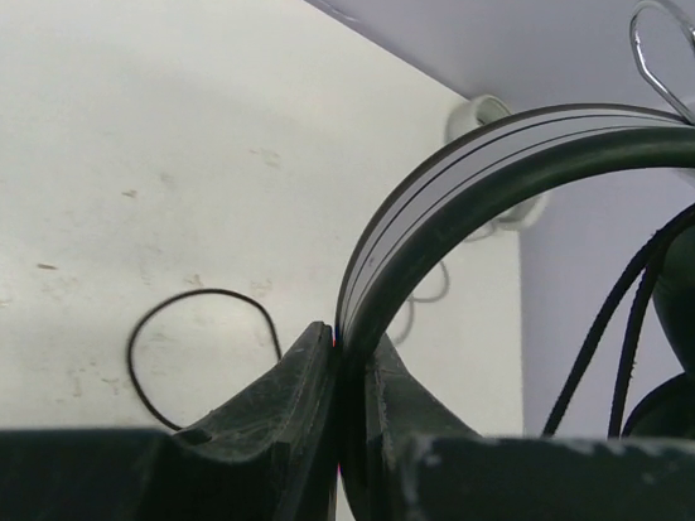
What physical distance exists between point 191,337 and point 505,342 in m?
0.535

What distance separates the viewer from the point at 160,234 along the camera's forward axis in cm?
49.4

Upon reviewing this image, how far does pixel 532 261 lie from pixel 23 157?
79.6 centimetres

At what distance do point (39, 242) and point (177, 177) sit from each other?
5.22 inches

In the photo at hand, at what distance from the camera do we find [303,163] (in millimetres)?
618

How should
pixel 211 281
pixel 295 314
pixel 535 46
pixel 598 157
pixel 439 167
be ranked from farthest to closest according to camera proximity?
pixel 535 46, pixel 295 314, pixel 211 281, pixel 439 167, pixel 598 157

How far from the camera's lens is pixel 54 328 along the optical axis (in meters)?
0.427

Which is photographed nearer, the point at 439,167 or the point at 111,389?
the point at 439,167

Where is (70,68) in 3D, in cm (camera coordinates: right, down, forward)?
(-22.8, -15.7, 45.9)

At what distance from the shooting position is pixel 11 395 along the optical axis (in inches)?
15.81

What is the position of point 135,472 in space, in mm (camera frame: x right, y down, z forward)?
(-13, 13, 33)

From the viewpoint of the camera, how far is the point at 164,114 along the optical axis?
0.511m

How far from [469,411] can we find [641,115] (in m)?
0.718

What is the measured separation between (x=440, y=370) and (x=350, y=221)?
0.812 feet

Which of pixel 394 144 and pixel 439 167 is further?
pixel 394 144

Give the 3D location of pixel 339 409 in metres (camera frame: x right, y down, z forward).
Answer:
(-0.001, 0.031, 0.113)

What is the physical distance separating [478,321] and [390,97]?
0.348 meters

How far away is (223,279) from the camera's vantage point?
532 millimetres

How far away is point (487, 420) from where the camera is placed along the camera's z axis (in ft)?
2.608

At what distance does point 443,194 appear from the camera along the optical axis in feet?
0.357

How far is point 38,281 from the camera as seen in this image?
423 millimetres

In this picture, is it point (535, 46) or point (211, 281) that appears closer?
point (211, 281)

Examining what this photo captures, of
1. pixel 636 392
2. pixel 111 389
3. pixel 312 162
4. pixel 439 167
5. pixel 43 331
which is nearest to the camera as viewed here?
pixel 439 167
